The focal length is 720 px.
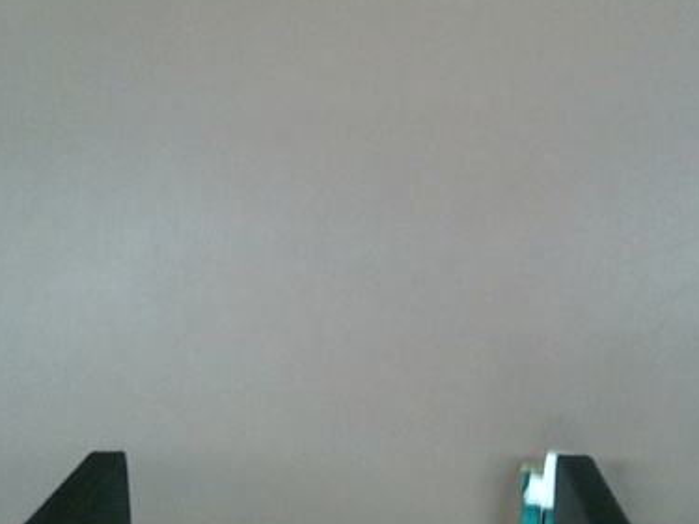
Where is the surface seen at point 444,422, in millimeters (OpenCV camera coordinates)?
(58, 97, 441)

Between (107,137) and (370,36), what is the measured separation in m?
0.198

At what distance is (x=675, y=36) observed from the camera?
0.438 meters

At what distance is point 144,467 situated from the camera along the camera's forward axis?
1.567ft

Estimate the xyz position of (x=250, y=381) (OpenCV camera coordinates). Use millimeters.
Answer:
(-62, 75, 469)

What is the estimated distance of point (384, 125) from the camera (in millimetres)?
471

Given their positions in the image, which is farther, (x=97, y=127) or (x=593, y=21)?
(x=97, y=127)

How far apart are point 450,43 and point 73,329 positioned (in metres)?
0.317

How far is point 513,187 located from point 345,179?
0.355 feet

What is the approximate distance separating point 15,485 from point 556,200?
0.398 meters

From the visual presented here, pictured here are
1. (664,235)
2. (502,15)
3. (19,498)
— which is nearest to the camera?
(664,235)

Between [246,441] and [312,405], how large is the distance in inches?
1.88

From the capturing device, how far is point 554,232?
1.444 feet

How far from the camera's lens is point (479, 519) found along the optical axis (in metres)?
0.430

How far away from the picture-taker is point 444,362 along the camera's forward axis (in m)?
0.445

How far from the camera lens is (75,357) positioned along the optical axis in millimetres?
497

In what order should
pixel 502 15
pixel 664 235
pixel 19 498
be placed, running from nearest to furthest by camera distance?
pixel 664 235 → pixel 502 15 → pixel 19 498

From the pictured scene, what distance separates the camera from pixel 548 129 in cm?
44.8

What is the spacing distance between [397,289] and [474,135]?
11.1 centimetres

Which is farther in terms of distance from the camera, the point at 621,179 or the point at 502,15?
the point at 502,15

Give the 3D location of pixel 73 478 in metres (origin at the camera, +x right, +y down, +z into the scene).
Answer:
(-0.053, 0.041, 0.143)

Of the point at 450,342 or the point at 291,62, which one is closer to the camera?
the point at 450,342

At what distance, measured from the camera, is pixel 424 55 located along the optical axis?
0.471 meters
